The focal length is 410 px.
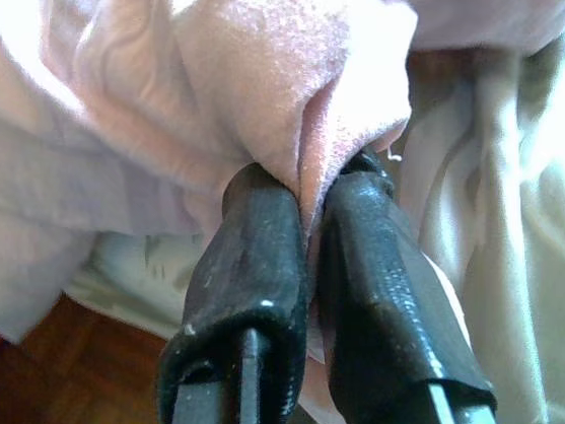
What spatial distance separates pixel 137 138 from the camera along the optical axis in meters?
0.11

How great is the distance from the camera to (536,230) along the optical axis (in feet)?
0.48

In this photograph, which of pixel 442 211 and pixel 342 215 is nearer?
pixel 342 215

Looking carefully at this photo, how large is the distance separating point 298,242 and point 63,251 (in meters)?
0.20

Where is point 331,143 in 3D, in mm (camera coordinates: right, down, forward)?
(8, -12, 69)

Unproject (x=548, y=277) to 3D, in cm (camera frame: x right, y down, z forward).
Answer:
(9.6, 2.4, 14.4)

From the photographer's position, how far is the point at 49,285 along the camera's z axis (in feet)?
0.78

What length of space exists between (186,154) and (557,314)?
0.14 metres

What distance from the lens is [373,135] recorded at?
7.3 centimetres

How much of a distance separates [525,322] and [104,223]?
0.606ft

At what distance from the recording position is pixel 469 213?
148mm

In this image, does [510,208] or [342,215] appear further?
[510,208]

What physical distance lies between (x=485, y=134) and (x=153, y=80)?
0.12m

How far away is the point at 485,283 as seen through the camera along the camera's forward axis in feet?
0.48

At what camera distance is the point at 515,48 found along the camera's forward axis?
0.487 ft

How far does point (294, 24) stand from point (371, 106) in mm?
20

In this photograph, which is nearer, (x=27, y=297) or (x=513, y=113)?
(x=513, y=113)

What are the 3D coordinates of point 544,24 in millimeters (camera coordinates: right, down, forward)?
(94, -67, 141)

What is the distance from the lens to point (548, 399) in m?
0.15

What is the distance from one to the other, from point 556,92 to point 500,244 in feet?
0.24

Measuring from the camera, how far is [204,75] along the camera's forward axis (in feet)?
0.26

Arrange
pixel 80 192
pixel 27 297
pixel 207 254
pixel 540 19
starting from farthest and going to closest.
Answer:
pixel 27 297 → pixel 80 192 → pixel 540 19 → pixel 207 254

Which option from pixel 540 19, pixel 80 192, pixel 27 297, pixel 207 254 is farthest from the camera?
pixel 27 297
